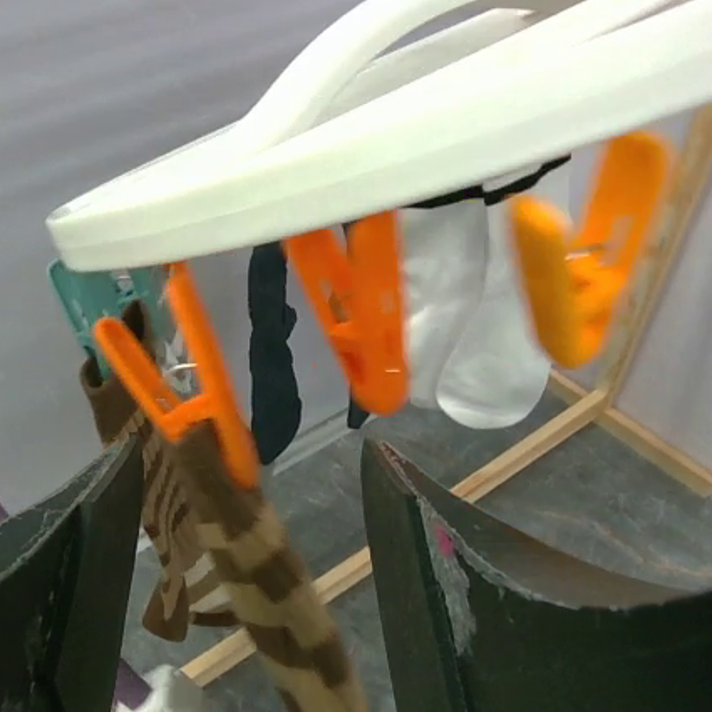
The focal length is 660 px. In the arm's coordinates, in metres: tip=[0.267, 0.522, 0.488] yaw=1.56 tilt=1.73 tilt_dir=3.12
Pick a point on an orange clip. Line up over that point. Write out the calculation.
Orange clip: at (213, 401)
Where the gripper would land: (262, 542)
Gap right in the image: about -0.010 m
Gap up in the image: about 0.023 m
Image right, in the arm's axes = (cos(yaw), sin(yaw)) = (cos(1.56), sin(1.56)) = (0.011, 1.000)
Image up, in the arm's axes = (-sin(yaw), cos(yaw)) = (-1.000, 0.011)
Move = gap right * image right + gap up * image up = -0.010 * (0.011, 1.000) + 0.023 * (-1.000, 0.011) = (-0.023, -0.010) m
Goal = tip + move = (0.267, 0.522) + (-0.023, -0.010) = (0.244, 0.512) m
Distance to move = sqrt((-0.023)^2 + (-0.010)^2) = 0.025 m
Lined up to begin with (within 0.02 m)? 0.025 >= 0.02, so no
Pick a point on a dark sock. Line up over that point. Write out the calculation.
Dark sock: at (272, 354)
Where the gripper would land: (262, 542)
Gap right in the image: about -0.002 m
Gap up in the image: about 0.281 m
Image right, in the arm's axes = (cos(yaw), sin(yaw)) = (cos(1.56), sin(1.56)) = (0.011, 1.000)
Image up, in the arm's axes = (-sin(yaw), cos(yaw)) = (-1.000, 0.011)
Move = gap right * image right + gap up * image up = -0.002 * (0.011, 1.000) + 0.281 * (-1.000, 0.011) = (-0.281, 0.001) m
Goal = tip + move = (0.267, 0.522) + (-0.281, 0.001) = (-0.014, 0.523) m
Distance to move = sqrt((-0.281)^2 + 0.001^2) = 0.281 m
Lined up to begin with (within 0.02 m)? 0.281 >= 0.02, so no
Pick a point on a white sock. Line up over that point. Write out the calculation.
White sock: at (459, 320)
Where the gripper would land: (262, 542)
Gap right in the image: about 0.141 m
Gap up in the image: about 0.299 m
Image right, in the arm's axes = (cos(yaw), sin(yaw)) = (cos(1.56), sin(1.56)) = (0.011, 1.000)
Image up, in the arm's axes = (-sin(yaw), cos(yaw)) = (-1.000, 0.011)
Move = gap right * image right + gap up * image up = 0.141 * (0.011, 1.000) + 0.299 * (-1.000, 0.011) = (-0.297, 0.144) m
Goal = tip + move = (0.267, 0.522) + (-0.297, 0.144) = (-0.030, 0.666) m
Distance to move = sqrt((-0.297)^2 + 0.144^2) = 0.330 m
Lined up to begin with (within 0.02 m)? 0.330 >= 0.02, so no
